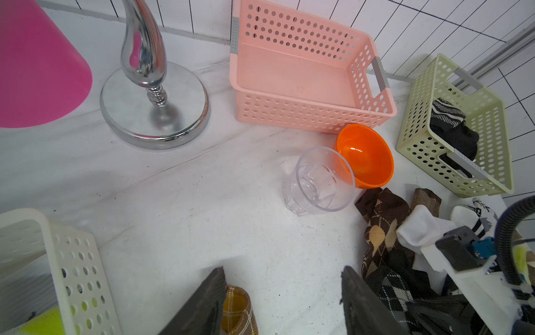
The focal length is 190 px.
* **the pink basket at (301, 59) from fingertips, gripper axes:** 5.9 centimetres to the right, 10.1 centimetres up, 42.9 centimetres forward
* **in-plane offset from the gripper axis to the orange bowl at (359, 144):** 15.6 centimetres to the right, 3.5 centimetres down
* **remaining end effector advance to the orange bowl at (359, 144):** 27.2 centimetres
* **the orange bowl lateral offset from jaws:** 15.6 centimetres to the right
